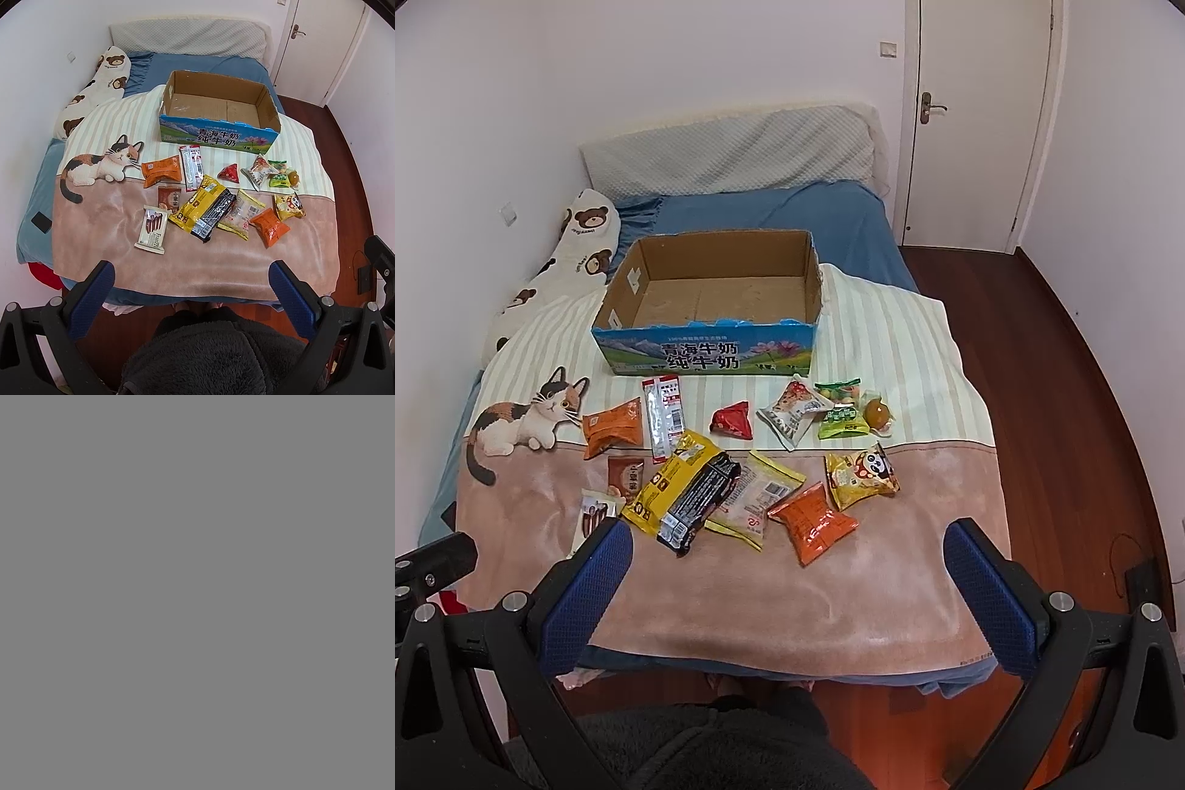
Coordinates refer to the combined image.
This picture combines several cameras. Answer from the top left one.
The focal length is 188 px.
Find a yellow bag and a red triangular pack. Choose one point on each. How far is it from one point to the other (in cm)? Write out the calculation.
Yellow bag: at (196, 204), depth: about 50.9 cm
Red triangular pack: at (230, 174), depth: about 52.7 cm
Difference across the image: about 13.0 cm
Depth difference = 52.7 - 50.9 = 1.8 cm
Distance = sqrt(difference across the image^2 + depth difference^2) = sqrt(13.0^2 + 1.8^2) = 13.1 cm
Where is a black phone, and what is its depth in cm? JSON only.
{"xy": [41, 223], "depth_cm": 73.9}
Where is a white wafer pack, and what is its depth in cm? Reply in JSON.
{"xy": [152, 225], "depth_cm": 49.3}
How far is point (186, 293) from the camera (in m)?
0.434
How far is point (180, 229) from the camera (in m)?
0.504
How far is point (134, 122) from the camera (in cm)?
59.0
